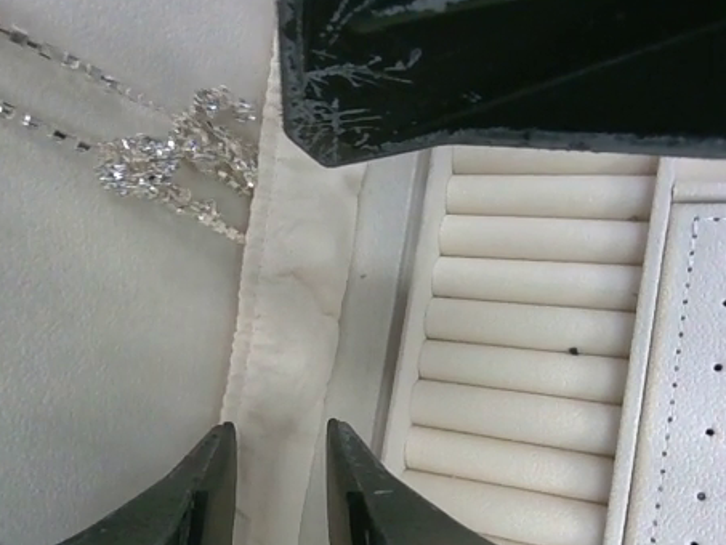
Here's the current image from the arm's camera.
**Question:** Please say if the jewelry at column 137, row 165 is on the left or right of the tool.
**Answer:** Left

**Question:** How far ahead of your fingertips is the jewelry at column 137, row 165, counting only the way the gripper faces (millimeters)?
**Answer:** About 38 millimetres

